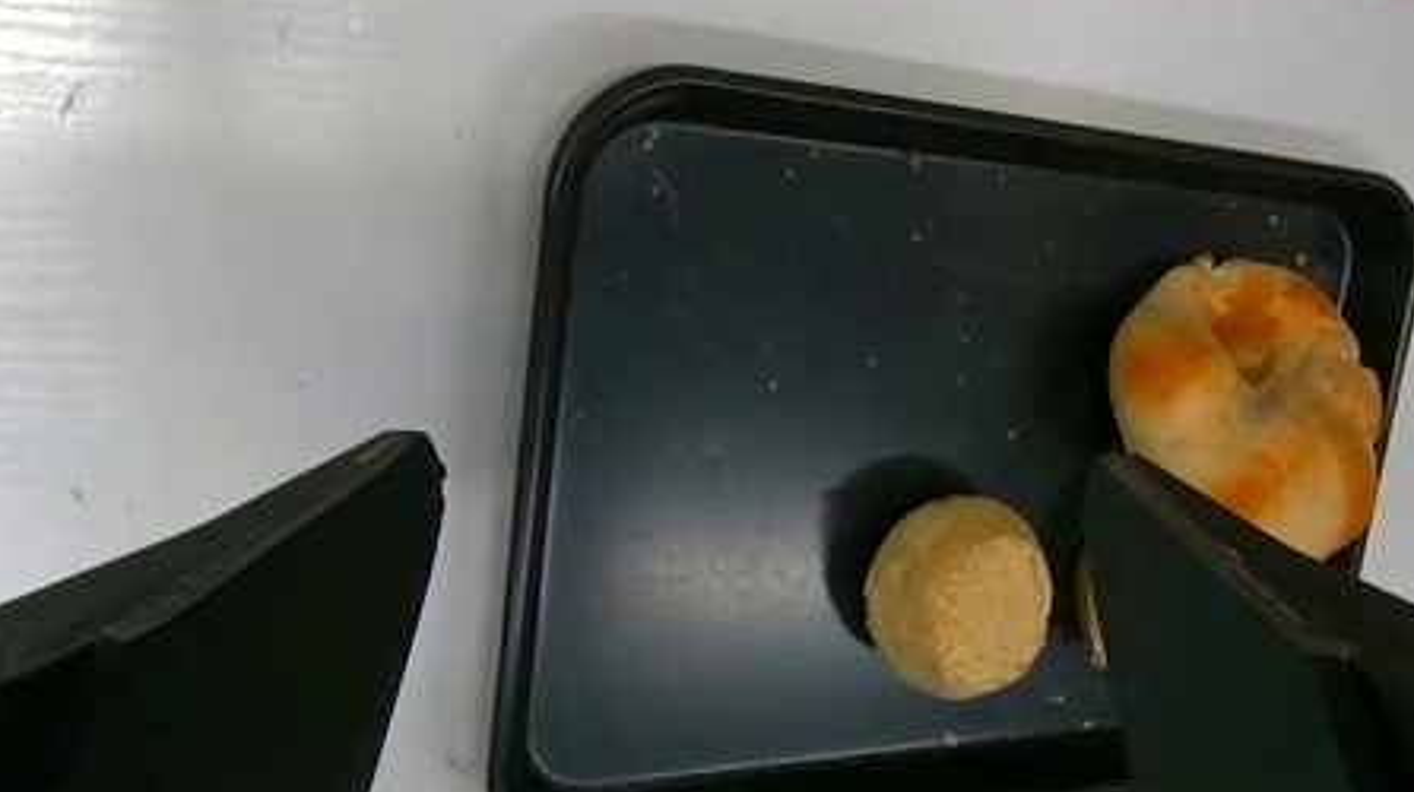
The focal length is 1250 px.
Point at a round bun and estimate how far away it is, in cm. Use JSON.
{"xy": [955, 594], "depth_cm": 39.0}
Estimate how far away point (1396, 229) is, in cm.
47.0
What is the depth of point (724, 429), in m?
0.38
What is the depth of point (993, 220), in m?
0.41
